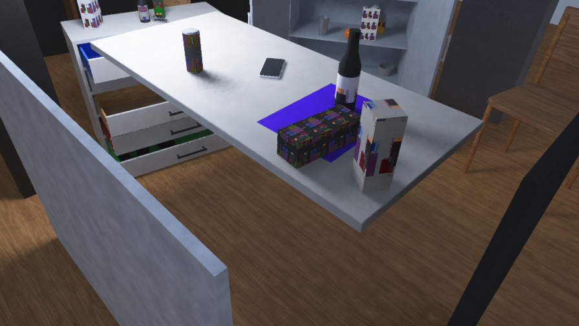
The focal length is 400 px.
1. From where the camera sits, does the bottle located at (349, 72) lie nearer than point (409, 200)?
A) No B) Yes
B
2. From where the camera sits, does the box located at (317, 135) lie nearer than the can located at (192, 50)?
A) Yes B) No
A
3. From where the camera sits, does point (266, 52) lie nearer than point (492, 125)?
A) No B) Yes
B
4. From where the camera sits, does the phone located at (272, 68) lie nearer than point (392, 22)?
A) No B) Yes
B
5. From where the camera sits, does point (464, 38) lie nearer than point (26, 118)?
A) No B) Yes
A
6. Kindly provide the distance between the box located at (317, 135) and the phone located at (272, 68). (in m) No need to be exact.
0.5 m
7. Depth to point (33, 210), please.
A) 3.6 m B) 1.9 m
B
